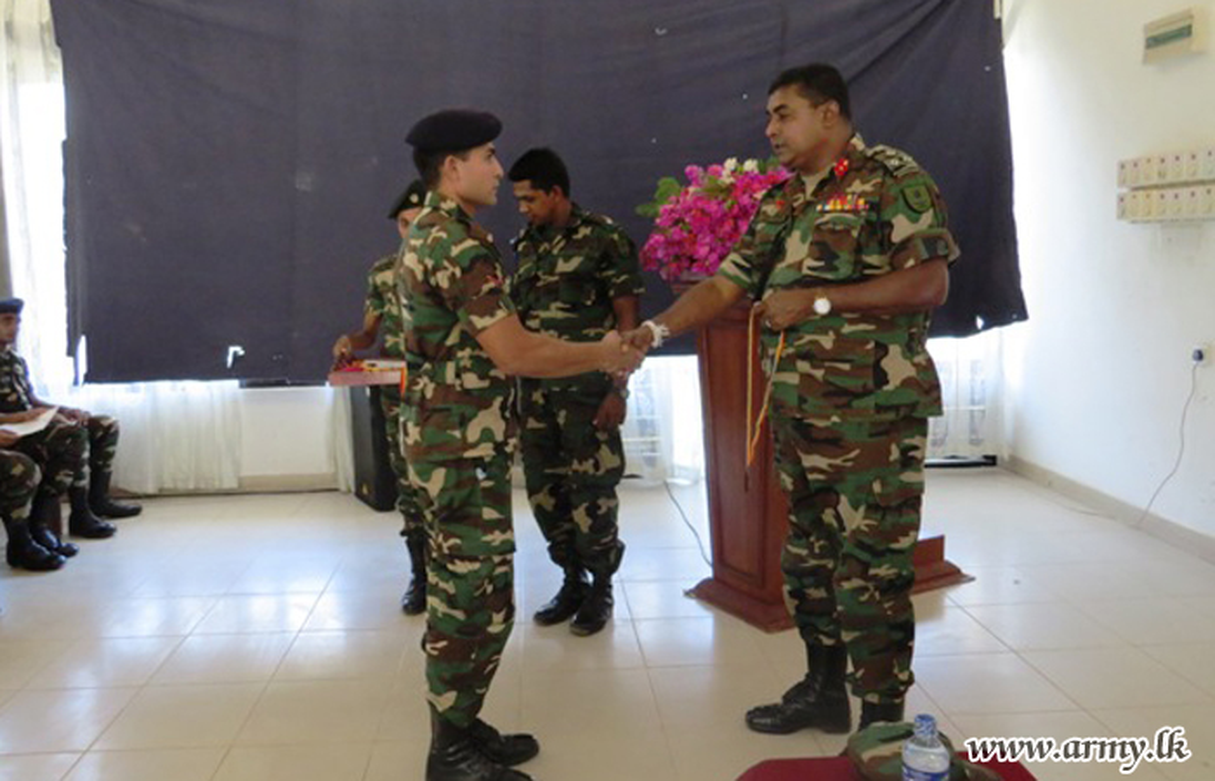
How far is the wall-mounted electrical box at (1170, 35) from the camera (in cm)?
378.1
